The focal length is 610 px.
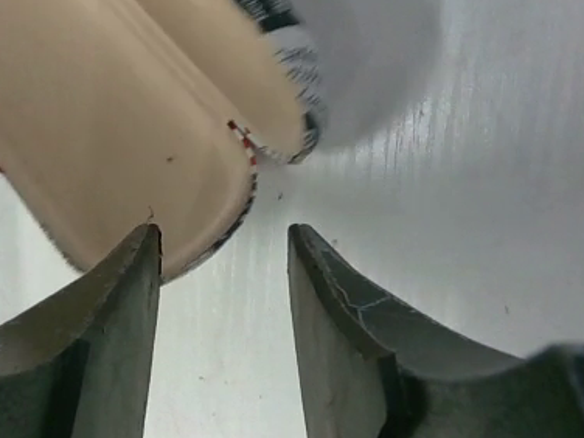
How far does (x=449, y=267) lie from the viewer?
15.8 centimetres

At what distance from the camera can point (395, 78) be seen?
154 millimetres

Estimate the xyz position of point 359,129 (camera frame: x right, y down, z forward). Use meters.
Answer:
(0.018, -0.024, 0.161)

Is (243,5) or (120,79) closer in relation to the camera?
(243,5)

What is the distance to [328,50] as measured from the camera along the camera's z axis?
0.160 metres

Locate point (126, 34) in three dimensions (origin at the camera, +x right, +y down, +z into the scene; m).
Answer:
(-0.045, -0.050, 0.158)

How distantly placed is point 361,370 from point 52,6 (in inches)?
5.55

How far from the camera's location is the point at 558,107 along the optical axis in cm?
13.8

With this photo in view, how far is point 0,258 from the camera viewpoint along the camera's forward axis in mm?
250

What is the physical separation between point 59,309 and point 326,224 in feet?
0.309

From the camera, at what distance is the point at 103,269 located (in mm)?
108

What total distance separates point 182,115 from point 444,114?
0.065 metres

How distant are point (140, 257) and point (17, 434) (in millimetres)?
67

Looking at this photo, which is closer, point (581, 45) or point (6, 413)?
point (6, 413)

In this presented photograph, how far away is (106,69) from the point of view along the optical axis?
0.518ft

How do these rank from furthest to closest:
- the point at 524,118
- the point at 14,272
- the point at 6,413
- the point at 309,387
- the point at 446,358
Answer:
the point at 14,272
the point at 524,118
the point at 309,387
the point at 446,358
the point at 6,413

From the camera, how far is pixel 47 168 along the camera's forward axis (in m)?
0.156

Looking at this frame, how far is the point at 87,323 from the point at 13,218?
178 millimetres

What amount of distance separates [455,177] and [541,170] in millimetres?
19

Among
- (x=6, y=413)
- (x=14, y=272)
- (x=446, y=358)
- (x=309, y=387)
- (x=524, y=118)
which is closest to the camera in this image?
(x=6, y=413)

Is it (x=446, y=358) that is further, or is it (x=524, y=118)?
(x=524, y=118)

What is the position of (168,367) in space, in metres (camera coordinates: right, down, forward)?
(-0.043, 0.052, 0.213)

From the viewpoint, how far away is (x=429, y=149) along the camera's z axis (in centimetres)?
15.4
